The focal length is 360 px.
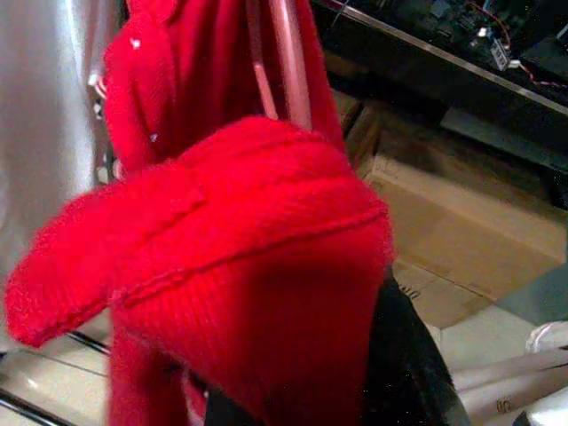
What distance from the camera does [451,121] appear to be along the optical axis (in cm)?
88.0

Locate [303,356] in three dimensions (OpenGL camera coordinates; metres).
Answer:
(0.003, -0.022, -0.054)

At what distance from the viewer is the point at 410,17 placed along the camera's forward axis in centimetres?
48.9

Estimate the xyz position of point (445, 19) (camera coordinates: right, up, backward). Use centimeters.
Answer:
(22.4, 26.6, -50.3)

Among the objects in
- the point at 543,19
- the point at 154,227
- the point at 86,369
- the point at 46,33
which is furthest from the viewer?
the point at 86,369

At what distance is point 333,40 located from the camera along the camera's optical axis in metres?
0.491

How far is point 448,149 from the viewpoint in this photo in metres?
0.836

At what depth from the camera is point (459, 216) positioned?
728 millimetres

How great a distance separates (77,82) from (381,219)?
0.343 meters

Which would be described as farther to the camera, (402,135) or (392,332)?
(402,135)

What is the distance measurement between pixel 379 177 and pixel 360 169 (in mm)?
86

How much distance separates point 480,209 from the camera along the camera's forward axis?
2.437 feet

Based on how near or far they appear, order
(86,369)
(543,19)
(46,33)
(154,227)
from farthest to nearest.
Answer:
(86,369) > (543,19) > (46,33) > (154,227)

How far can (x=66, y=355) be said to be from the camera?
2.326ft

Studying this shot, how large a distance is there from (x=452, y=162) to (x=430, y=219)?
153 mm

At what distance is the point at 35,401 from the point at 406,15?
2.887ft

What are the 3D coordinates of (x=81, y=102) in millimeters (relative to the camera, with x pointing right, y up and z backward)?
(-187, 98, -329)

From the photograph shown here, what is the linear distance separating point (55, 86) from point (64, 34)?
0.147ft

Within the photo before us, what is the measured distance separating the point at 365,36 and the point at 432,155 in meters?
0.406

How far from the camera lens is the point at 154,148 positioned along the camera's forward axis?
0.110m

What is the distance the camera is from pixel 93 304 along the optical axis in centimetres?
5.4

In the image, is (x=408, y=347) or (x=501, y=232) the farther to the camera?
(x=501, y=232)

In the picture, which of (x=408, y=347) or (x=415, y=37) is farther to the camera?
(x=415, y=37)
